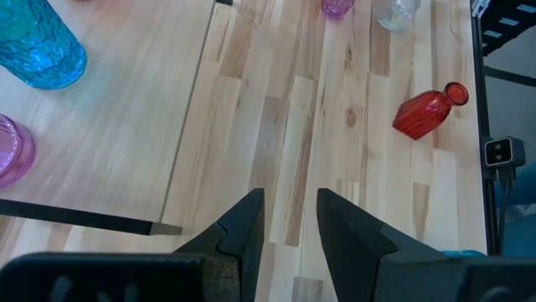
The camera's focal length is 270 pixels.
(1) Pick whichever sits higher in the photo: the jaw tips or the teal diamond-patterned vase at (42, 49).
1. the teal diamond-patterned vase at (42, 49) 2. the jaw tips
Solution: 1.
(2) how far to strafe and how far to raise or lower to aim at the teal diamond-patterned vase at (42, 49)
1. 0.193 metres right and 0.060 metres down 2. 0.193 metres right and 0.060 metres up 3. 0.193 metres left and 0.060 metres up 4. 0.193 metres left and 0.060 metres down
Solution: 3.
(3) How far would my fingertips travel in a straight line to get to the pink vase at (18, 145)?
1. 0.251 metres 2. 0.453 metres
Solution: 1.
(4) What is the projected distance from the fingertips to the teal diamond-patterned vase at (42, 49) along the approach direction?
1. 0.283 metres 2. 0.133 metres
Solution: 2.
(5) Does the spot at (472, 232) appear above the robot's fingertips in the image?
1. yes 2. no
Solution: 2.
